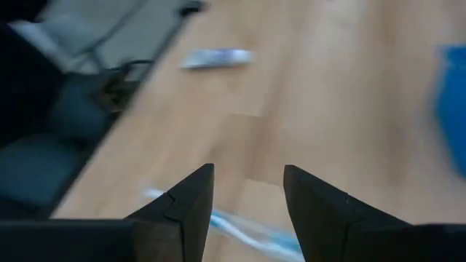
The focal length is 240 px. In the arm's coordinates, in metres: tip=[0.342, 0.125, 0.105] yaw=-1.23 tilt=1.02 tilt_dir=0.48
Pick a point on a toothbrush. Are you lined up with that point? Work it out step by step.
Toothbrush: pixel (244, 232)
Going straight down, the gripper lands at: (274, 234)
Error right in the picture: about -0.026 m
Error up in the picture: about 0.003 m
Picture right, in the arm's axes = (cos(yaw), sin(yaw)) = (cos(-1.23), sin(-1.23)) = (0.334, -0.942)
Picture up, in the arm's axes = (-sin(yaw), cos(yaw)) = (0.942, 0.334)
Move = error right * picture right + error up * picture up = -0.026 * (0.334, -0.942) + 0.003 * (0.942, 0.334) = (-0.006, 0.025) m
Target = tip + move = (0.342, 0.125) + (-0.006, 0.025) = (0.336, 0.150) m
Distance to move = sqrt((-0.006)^2 + 0.025^2) = 0.026 m
Lined up (within 0.02 m)? 0.026 >= 0.02, so no
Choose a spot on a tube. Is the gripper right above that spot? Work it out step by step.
Tube: pixel (217, 58)
Going straight down, the gripper lands at: (274, 234)
Error right in the picture: about -0.053 m
Error up in the picture: about 0.231 m
Picture right, in the arm's axes = (cos(yaw), sin(yaw)) = (cos(-1.23), sin(-1.23)) = (0.334, -0.942)
Picture up, in the arm's axes = (-sin(yaw), cos(yaw)) = (0.942, 0.334)
Move = error right * picture right + error up * picture up = -0.053 * (0.334, -0.942) + 0.231 * (0.942, 0.334) = (0.200, 0.127) m
Target = tip + move = (0.342, 0.125) + (0.200, 0.127) = (0.542, 0.252) m
Distance to move = sqrt(0.200^2 + 0.127^2) = 0.237 m
Lined up (within 0.02 m)? 0.237 >= 0.02, so no
